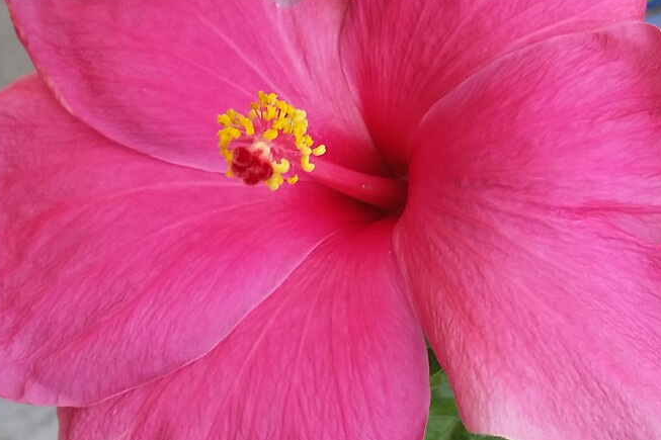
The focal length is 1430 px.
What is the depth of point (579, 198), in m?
0.209
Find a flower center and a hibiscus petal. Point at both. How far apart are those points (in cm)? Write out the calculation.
Flower center: pixel (267, 143), depth ≈ 22.5 cm
Hibiscus petal: pixel (103, 250), depth ≈ 22.7 cm
Gap in the image plane ≈ 3.1 cm
Depth gap = 22.7 - 22.5 = 0.2 cm
Total distance = sqrt(gap in the image plane^2 + depth gap^2) = sqrt(3.1^2 + 0.2^2) = 3.1 cm
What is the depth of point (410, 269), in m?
0.224
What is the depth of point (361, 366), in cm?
22.0
